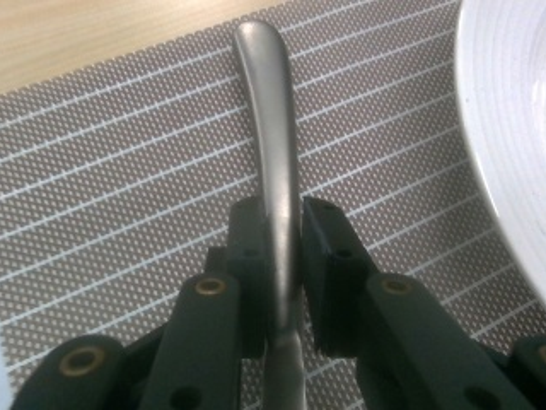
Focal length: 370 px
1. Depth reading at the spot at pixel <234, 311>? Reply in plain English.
Around 6.4 cm.
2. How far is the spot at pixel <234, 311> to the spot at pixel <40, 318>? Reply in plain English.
About 7.2 cm, straight-line.
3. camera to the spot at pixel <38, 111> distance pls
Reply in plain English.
12.0 cm.
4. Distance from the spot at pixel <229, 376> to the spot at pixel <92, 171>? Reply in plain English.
9.2 cm or so.
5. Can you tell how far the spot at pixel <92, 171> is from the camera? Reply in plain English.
11.7 cm from the camera.
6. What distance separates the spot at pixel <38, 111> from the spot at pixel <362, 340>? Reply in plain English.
Roughly 12.2 cm.
